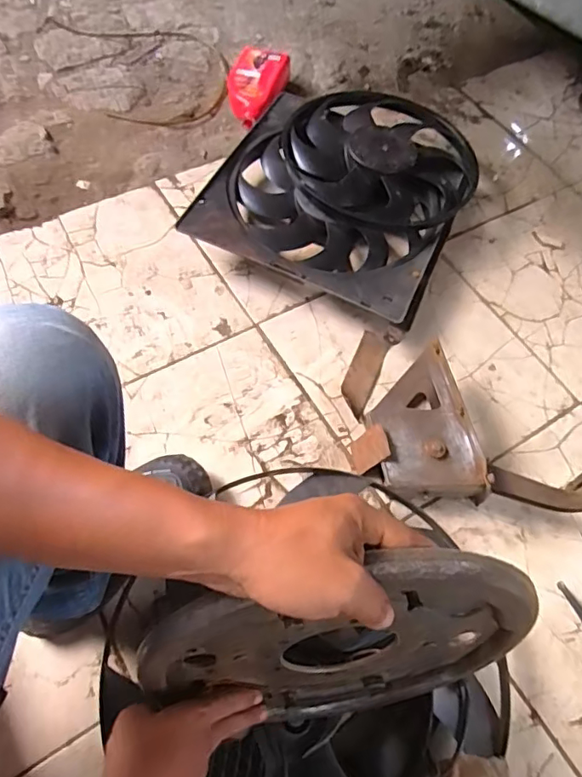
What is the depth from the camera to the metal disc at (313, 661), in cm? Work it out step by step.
Edges: (139, 686), (534, 585)
Actual size parallel to the image plane ≈ 31.6 cm
Size in pixels = √((534 - 139)² + (686 - 585)²) = 408 px
Focal length ≈ 540 px
Distance = focal length · actual size / size in pixels = 540 · 31.6 / 408 = 41.8 cm
